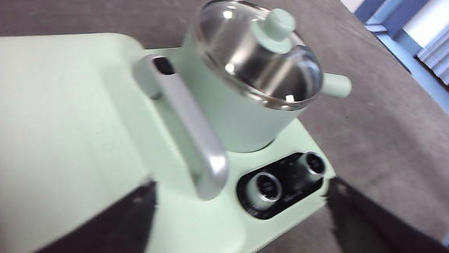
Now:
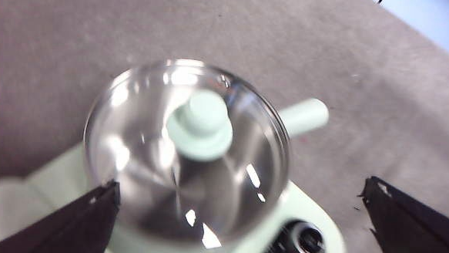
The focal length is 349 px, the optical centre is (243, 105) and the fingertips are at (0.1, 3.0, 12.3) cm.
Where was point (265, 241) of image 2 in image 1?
[280, 154]
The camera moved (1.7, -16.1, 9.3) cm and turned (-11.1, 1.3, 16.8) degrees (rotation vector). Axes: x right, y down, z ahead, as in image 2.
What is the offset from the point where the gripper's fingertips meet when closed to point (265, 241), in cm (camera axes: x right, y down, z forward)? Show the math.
Same point in image 1: (280, 154)
Lens distortion: small
With the camera's turn undone = (280, 154) rotated by (11.1, -1.3, -16.8) degrees = (275, 75)
Shift in y = 75 - 241 = -166 px
Pixels from centre = 75 - 105 = -30 px
Depth = (focal length · move down - pixels from centre · move ahead) / shift = (349 · (-16.1) - (-30) · 9.3) / (-166) = (-5618.9 - (-279)) / (-166) = -5339.9 / (-166) = 32.2 cm
Right of the camera = (x - centre x) · depth / focal length = (265 - 243) · 32.2 / 349 = 2.0 cm
Down from the camera = (y - centre y) · depth / focal length = (241 - 105) · 32.2 / 349 = 12.5 cm
Offset = (right, down, depth) - fingertips = (2.0, 12.5, 32.2) - (0.1, 3.0, 12.3) = (1.9, 9.5, 19.9) cm
Between the fingers? no
